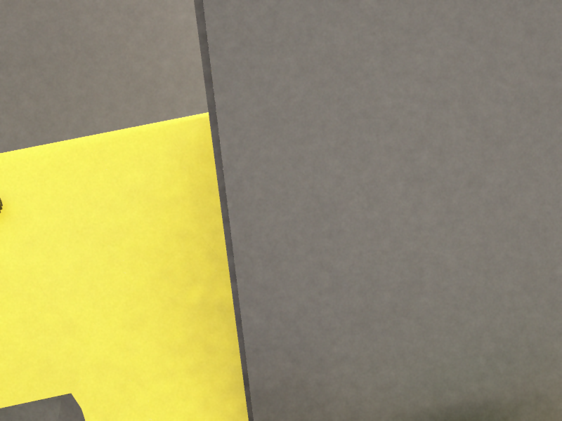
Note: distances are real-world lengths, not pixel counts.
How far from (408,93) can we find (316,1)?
0.211ft

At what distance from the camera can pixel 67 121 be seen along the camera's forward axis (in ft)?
4.01

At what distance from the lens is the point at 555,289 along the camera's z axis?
1.410 ft

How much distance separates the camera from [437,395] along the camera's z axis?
0.49 meters

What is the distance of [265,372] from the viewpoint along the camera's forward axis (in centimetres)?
44.5

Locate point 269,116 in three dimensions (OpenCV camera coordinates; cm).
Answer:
(-0.5, -4.2, 31.4)

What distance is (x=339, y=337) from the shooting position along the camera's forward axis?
1.416 ft

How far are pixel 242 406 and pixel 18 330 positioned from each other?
8.62 inches

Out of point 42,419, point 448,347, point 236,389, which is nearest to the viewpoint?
point 42,419

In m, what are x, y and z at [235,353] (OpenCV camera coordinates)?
(-0.039, 0.122, 0.603)

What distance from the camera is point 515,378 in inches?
19.40

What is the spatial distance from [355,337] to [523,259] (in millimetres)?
110

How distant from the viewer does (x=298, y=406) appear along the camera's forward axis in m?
0.48

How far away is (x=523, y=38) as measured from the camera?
306mm

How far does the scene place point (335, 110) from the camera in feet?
1.04

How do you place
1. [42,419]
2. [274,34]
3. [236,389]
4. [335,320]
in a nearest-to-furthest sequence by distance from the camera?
[274,34] < [42,419] < [335,320] < [236,389]

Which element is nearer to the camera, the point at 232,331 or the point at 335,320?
the point at 335,320

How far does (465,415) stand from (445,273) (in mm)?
166

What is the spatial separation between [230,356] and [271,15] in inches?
14.99

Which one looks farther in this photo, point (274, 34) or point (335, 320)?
point (335, 320)

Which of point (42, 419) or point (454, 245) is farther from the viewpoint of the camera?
point (454, 245)

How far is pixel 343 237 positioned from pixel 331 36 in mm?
119

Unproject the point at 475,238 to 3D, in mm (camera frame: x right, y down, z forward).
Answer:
(107, 15, 388)
